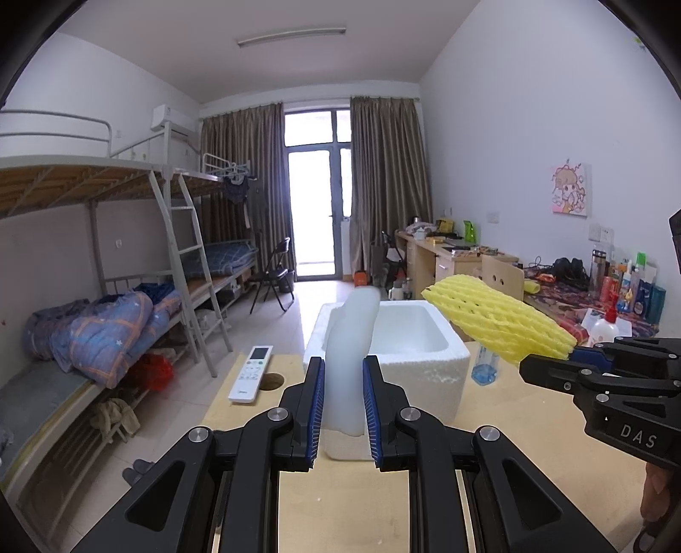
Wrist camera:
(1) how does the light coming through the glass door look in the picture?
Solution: it's very bright and washed out, so you can barely see anything outside.
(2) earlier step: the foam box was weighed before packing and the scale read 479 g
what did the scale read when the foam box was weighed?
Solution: 479 g
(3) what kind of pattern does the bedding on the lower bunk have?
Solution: it has a plaid pattern in blue with some orange or pinkish tones.
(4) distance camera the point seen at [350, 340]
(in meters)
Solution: 0.13
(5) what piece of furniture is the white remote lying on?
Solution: the light wooden table
